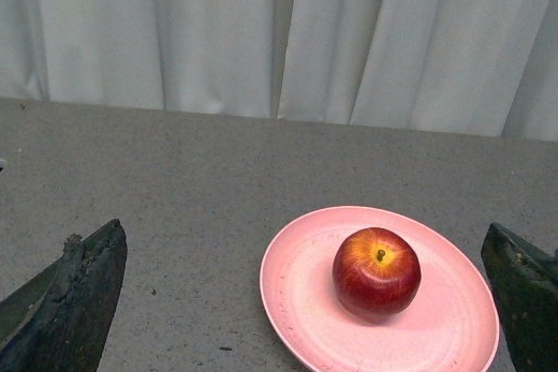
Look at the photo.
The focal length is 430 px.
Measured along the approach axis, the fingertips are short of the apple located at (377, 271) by 19.5 cm.
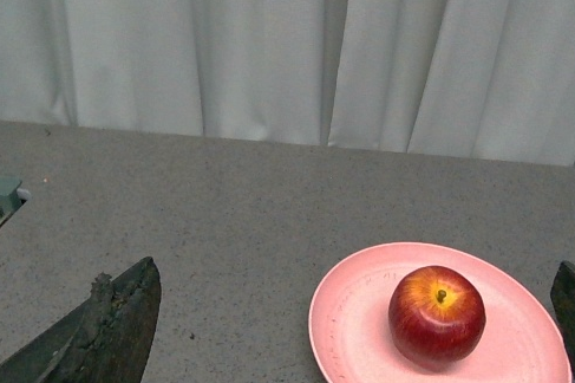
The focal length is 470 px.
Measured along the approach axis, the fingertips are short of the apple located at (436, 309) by 20.0 cm.
